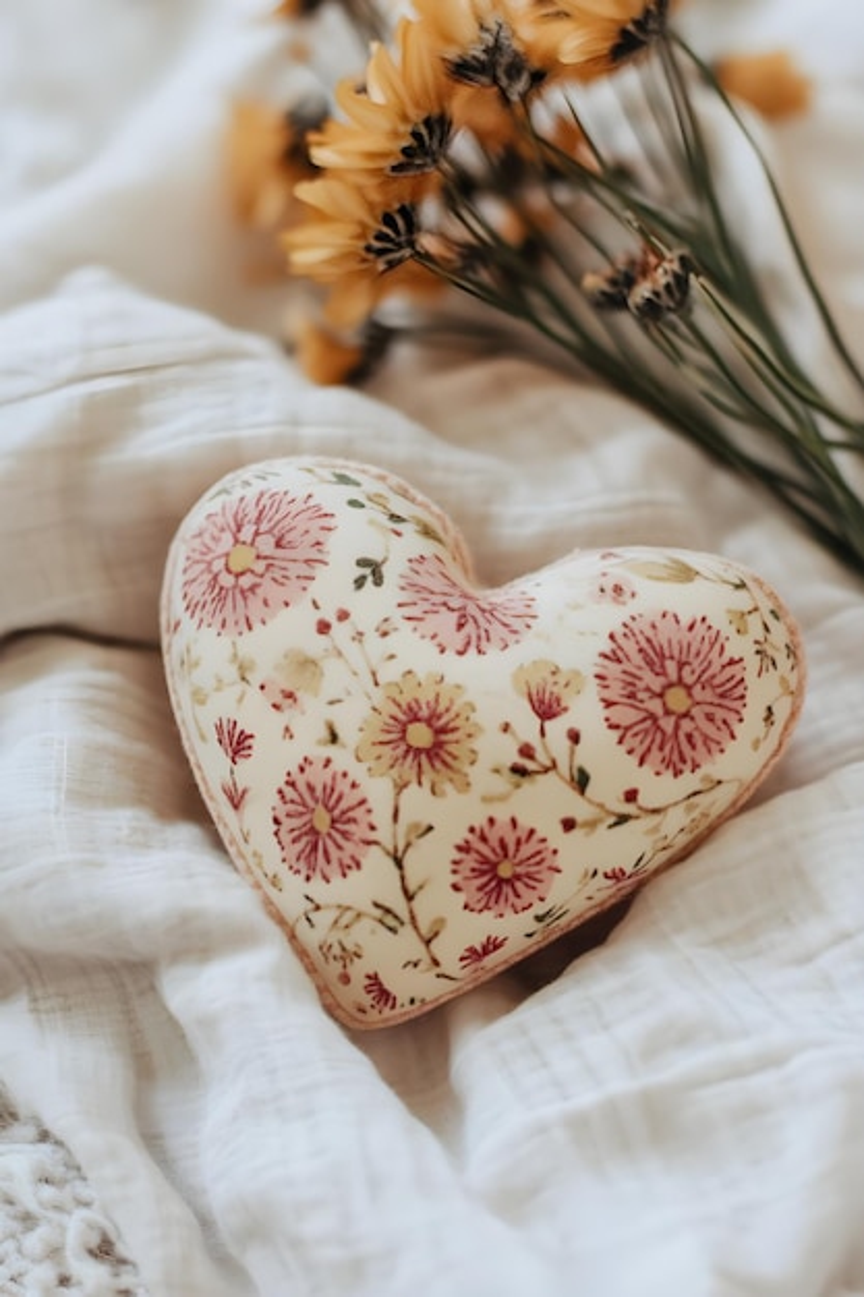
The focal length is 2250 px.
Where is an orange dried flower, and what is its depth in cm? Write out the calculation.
Location: (390, 112)
Edge pixels: (351, 168), (434, 52)
Span in the image = √((434 - 351)² + (168 - 52)²) = 143 px
Actual span ≈ 3.0 cm
Distance = focal length · actual span / span in the image = 2250 · 3.0 / 143 = 47.2 cm
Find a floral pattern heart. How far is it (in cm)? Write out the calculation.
Location: (454, 726)
Edge pixels: (168, 682), (771, 763)
Span in the image = √((771 - 168)² + (763 - 682)²) = 608 px
Actual span ≈ 12.4 cm
Distance = focal length · actual span / span in the image = 2250 · 12.4 / 608 = 45.9 cm
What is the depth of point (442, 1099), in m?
0.460
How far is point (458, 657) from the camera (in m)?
0.459
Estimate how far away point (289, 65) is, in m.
0.612
